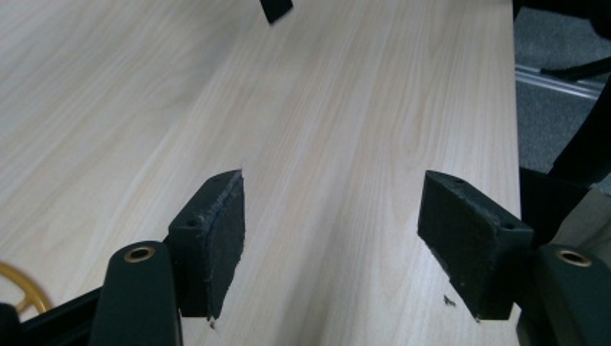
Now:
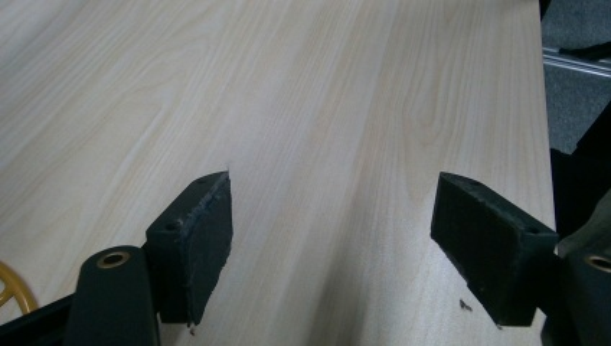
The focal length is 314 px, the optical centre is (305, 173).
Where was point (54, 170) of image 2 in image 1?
[68, 186]
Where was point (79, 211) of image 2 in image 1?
[93, 225]
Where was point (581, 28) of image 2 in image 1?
[561, 50]
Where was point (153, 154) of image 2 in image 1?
[161, 173]
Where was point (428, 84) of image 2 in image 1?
[413, 113]
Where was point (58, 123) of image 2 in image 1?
[71, 141]
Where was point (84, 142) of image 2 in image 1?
[96, 160]
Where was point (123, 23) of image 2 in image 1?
[132, 47]
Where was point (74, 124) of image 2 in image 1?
[86, 143]
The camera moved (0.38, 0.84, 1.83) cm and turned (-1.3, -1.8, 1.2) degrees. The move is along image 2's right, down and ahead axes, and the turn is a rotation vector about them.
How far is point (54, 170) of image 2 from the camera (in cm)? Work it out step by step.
In image 1: (68, 186)
Lens distortion: small
Without the rotation = (68, 186) rotated by (1.3, 1.8, -1.2) degrees = (84, 183)
Disparity in x = 84 - 54 = 30 px
Pixels from centre = 84 - 305 = -221 px
Depth = (focal length · move right - pixels from centre · move ahead) / disparity = (314 · 0.38 - (-221) · 1.83) / 30 = (119.32 - (-404.43)) / 30 = 523.75 / 30 = 17.5 cm
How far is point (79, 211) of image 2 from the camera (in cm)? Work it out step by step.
In image 1: (93, 225)
Lens distortion: small
Without the rotation = (93, 225) rotated by (1.3, 1.8, -1.2) degrees = (109, 221)
Disparity in x = 109 - 79 = 30 px
Pixels from centre = 109 - 305 = -196 px
Depth = (focal length · move right - pixels from centre · move ahead) / disparity = (314 · 0.38 - (-196) · 1.83) / 30 = (119.32 - (-358.68)) / 30 = 478 / 30 = 15.9 cm
